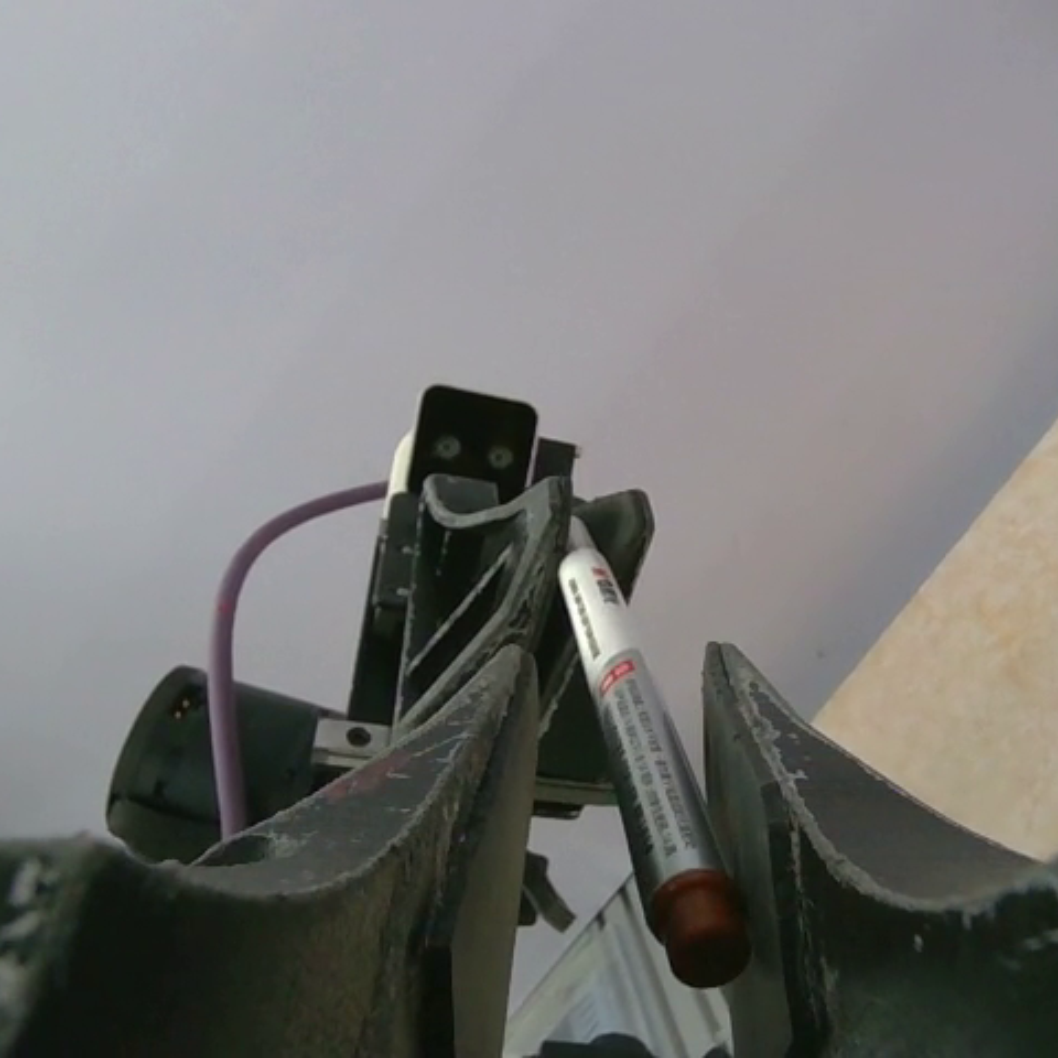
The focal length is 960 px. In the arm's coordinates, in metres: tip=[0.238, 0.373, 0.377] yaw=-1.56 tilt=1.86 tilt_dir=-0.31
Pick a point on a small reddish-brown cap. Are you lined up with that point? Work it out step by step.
Small reddish-brown cap: at (702, 926)
Where the gripper would land if lowered straight down: (621, 666)
Offset right in the picture ≈ 0.008 m
Offset up in the picture ≈ -0.055 m
Picture right, in the arm's axes = (cos(yaw), sin(yaw)) = (cos(-1.56), sin(-1.56)) = (0.011, -1.000)
Picture up, in the arm's axes = (-sin(yaw), cos(yaw)) = (1.000, 0.011)
Move = offset right · picture right + offset up · picture up = 0.008 · (0.011, -1.000) + (-0.055) · (1.000, 0.011) = (-0.055, -0.009) m
Goal = tip + move = (0.238, 0.373) + (-0.055, -0.009) = (0.183, 0.364) m
Length of the move = √((-0.055)² + (-0.009)²) = 0.056 m
Lined up (within 0.02 m)? 0.056 ≥ 0.02, so no
